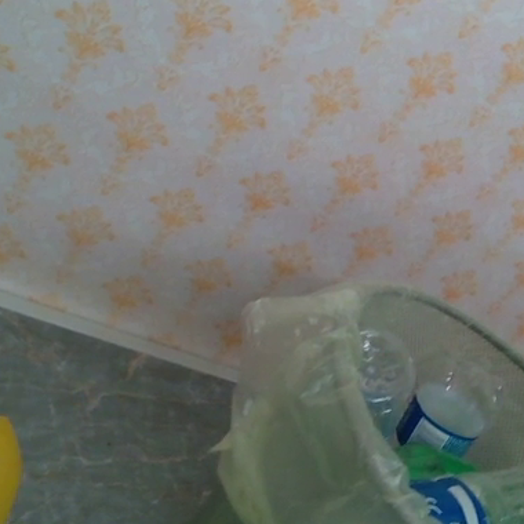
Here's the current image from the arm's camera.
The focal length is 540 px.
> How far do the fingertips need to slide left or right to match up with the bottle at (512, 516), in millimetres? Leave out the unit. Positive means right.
+128
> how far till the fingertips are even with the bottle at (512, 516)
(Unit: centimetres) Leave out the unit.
14.5
